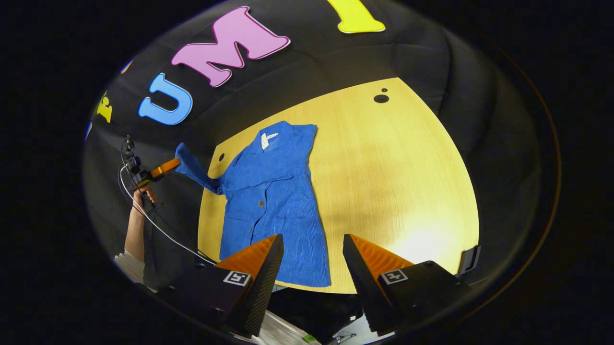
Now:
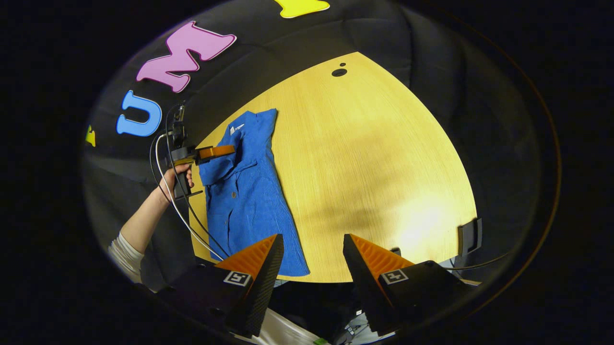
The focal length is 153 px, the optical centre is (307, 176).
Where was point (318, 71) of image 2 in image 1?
[359, 91]
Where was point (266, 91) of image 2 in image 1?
[304, 103]
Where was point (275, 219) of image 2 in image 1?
[306, 234]
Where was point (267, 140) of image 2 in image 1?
[306, 156]
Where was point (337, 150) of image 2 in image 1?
[374, 176]
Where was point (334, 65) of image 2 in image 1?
[374, 88]
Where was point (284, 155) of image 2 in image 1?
[321, 174]
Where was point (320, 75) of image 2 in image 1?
[360, 96]
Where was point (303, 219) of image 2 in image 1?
[334, 235]
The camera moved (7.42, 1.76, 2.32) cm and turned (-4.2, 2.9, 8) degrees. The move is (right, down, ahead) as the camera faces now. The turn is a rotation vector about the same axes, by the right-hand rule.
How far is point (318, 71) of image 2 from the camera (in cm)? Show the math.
Match in image 1: (359, 91)
Lens distortion: too large to triangulate
Depth by eye ≈ 44.3 cm
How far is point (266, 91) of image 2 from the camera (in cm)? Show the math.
Match in image 1: (304, 103)
Lens distortion: too large to triangulate
Depth by eye ≈ 55.4 cm
